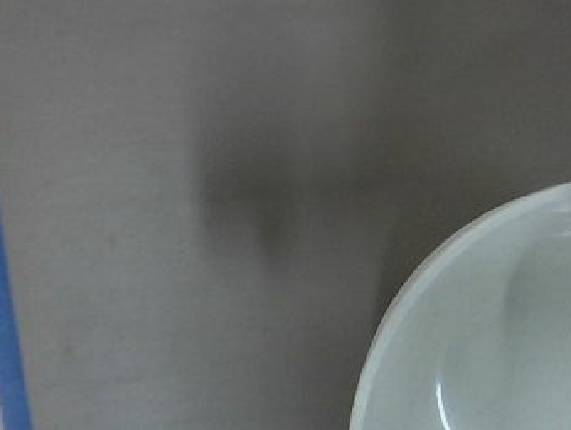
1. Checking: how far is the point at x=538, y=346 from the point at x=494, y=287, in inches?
1.0 in.
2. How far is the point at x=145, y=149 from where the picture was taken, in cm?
23.7 cm.
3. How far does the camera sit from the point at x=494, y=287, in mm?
250 mm.
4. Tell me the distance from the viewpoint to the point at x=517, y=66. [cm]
24.0 cm.
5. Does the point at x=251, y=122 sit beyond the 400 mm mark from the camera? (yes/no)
No.
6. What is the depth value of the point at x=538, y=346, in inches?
10.0 in.
